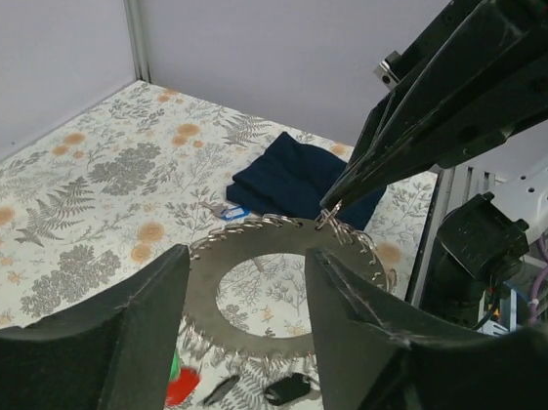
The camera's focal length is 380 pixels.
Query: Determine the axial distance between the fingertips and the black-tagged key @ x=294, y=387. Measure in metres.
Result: around 0.033 metres
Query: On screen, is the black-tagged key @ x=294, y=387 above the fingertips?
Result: no
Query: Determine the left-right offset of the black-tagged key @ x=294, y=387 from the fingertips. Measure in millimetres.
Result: right by 48 millimetres
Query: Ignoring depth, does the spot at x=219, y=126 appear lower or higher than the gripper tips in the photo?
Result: higher
